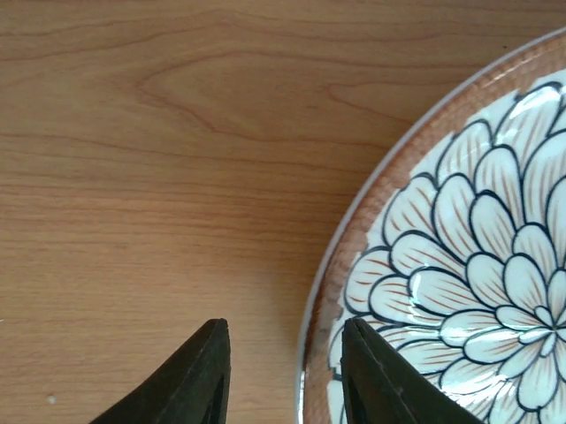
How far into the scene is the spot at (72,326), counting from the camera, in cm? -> Approx. 13.8cm
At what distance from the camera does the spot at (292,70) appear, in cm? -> Approx. 12.7cm
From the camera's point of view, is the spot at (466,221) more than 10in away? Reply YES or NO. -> NO
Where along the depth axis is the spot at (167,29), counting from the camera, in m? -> Approx. 0.122m
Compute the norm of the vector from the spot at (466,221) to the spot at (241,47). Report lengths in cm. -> Approx. 10.1cm
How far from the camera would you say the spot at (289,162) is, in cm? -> Approx. 13.3cm
